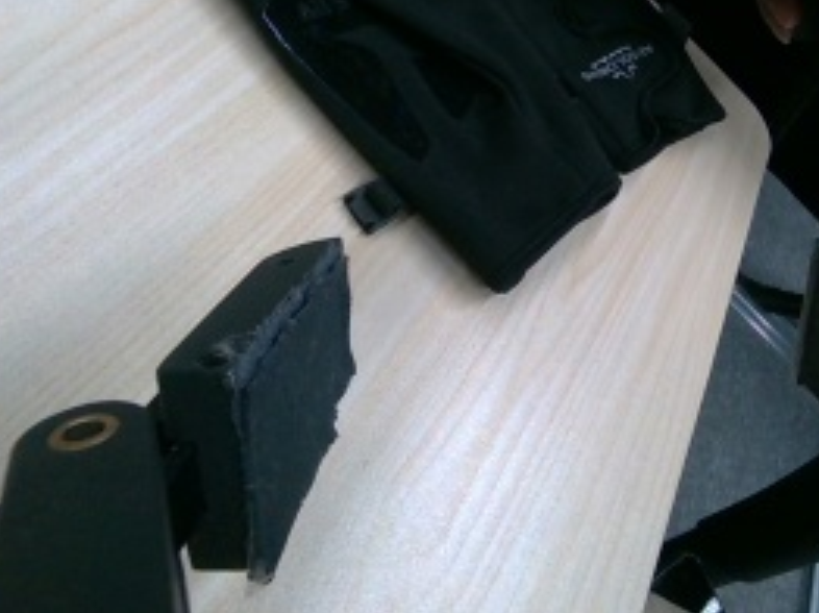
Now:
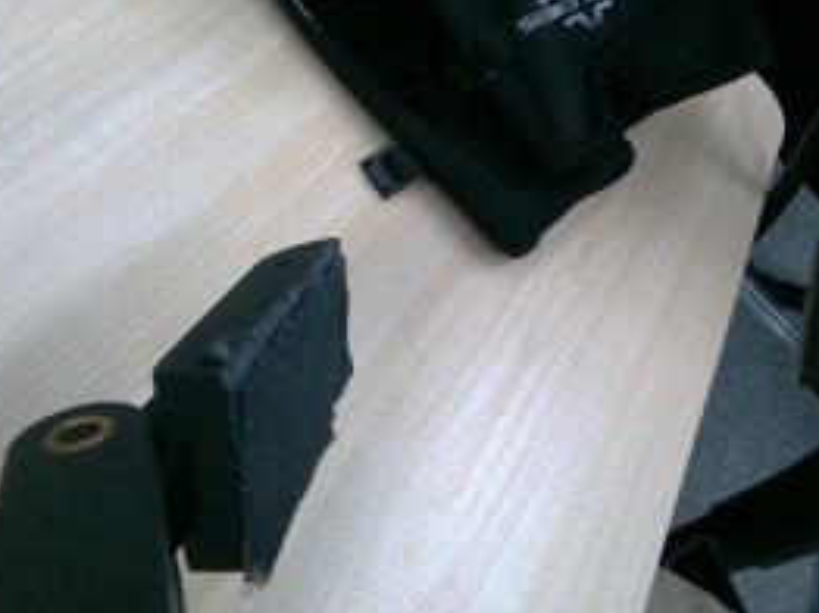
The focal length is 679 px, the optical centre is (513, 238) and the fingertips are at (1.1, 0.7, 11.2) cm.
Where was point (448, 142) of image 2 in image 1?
[432, 174]
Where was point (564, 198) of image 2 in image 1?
[552, 228]
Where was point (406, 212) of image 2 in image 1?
[389, 247]
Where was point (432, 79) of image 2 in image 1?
[416, 110]
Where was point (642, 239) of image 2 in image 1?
[629, 266]
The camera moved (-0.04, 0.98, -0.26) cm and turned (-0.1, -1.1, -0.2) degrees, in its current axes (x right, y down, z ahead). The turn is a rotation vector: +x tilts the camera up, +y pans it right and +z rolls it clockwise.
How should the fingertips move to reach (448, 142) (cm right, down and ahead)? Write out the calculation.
In image 1: (432, 174)
Lens distortion: small
Without the rotation = (432, 174) rotated by (0.1, 1.1, 0.2) degrees = (445, 173)
Shift in y = 173 - 142 = 31 px
Pixels from centre = 173 - 238 = -65 px
Depth = (focal length * move down - pixels from centre * move ahead) / shift = (679 * 0.98 - (-65) * (-0.26)) / 31 = (665.42 - 16.9) / 31 = 648.52 / 31 = 20.9 cm
Right of the camera = (x - centre x) * depth / focal length = (448 - 513) * 20.9 / 679 = -2.0 cm
Down from the camera = (y - centre y) * depth / focal length = (142 - 238) * 20.9 / 679 = -3.0 cm
Offset = (right, down, depth) - fingertips = (-2.0, -3.0, 20.9) - (1.1, 0.7, 11.2) = (-3.1, -3.7, 9.7) cm
Between the fingers? no
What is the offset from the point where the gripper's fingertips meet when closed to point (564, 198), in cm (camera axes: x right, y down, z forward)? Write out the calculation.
In image 1: (552, 228)
Lens distortion: small
Without the rotation = (552, 228) rotated by (0.1, 1.1, 0.2) degrees = (565, 227)
Shift in y = 227 - 198 = 29 px
Pixels from centre = 227 - 238 = -11 px
Depth = (focal length * move down - pixels from centre * move ahead) / shift = (679 * 0.98 - (-11) * (-0.26)) / 29 = (665.42 - 2.86) / 29 = 662.56 / 29 = 22.8 cm
Right of the camera = (x - centre x) * depth / focal length = (564 - 513) * 22.8 / 679 = 1.7 cm
Down from the camera = (y - centre y) * depth / focal length = (198 - 238) * 22.8 / 679 = -1.3 cm
Offset = (right, down, depth) - fingertips = (1.7, -1.3, 22.8) - (1.1, 0.7, 11.2) = (0.6, -2.0, 11.6) cm
Between the fingers? no
